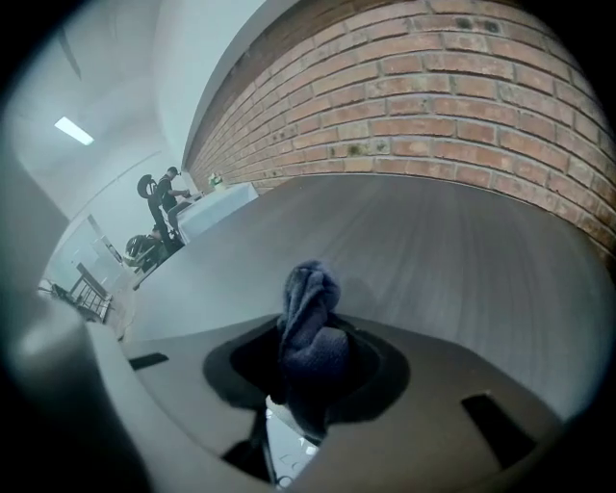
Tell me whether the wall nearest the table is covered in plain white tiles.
No, it is made of reddish-orange bricks.
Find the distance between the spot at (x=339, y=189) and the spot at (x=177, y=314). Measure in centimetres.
49.5 centimeters
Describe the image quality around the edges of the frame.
Dark vignetting with fisheye distortion and blur
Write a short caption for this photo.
A gripper holds a bunched dark blue cloth over a grey tabletop beside a brick wall.
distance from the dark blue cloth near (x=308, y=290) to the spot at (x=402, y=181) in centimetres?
43.5 centimeters
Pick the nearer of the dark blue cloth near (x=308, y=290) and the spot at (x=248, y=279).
The dark blue cloth near (x=308, y=290)
